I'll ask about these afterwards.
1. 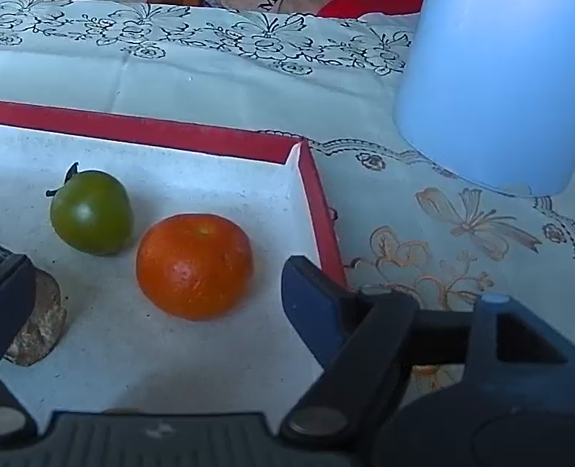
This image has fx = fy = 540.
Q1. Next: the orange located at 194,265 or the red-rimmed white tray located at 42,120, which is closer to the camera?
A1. orange

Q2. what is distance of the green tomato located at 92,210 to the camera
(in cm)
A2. 20.4

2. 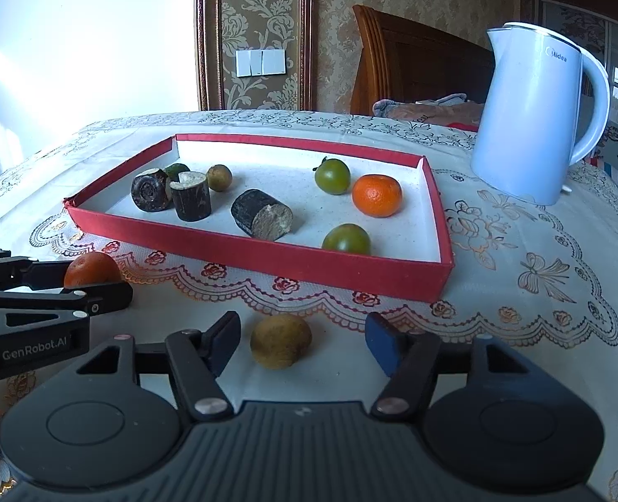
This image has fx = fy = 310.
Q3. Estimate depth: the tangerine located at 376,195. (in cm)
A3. 25.2

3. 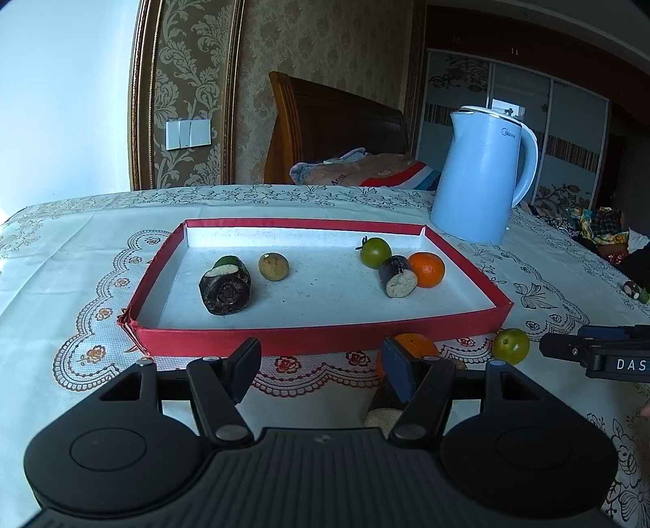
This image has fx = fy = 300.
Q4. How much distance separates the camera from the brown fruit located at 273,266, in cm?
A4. 28.7

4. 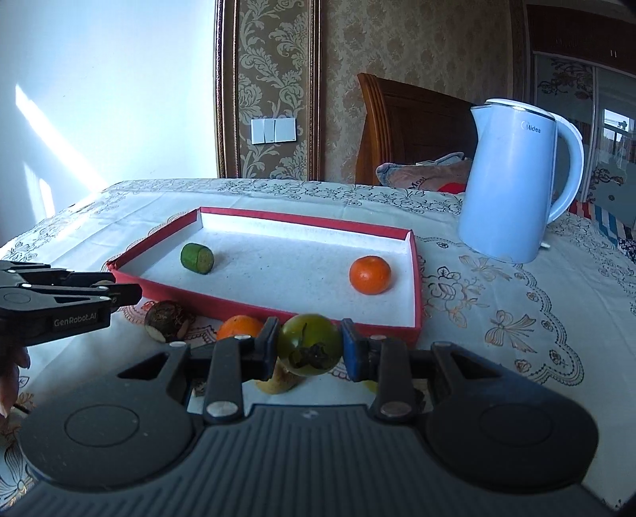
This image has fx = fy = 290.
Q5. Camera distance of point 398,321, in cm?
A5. 26.2

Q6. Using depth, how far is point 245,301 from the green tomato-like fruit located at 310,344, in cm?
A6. 18.2

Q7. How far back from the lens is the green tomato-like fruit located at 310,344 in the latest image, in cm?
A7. 12.0

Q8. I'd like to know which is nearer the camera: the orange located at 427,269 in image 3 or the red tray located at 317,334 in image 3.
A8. red tray

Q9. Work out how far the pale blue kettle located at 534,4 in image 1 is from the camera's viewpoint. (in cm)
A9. 28.5

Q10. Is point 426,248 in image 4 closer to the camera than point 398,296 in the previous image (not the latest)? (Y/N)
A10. N.

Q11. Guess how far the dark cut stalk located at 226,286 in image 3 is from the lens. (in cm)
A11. 22.8

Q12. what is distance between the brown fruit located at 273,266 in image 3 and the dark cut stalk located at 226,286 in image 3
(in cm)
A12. 6.7

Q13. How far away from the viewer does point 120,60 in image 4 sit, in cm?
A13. 66.5

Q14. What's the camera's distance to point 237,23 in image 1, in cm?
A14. 50.4

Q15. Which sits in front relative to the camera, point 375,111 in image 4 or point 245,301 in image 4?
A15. point 245,301 in image 4

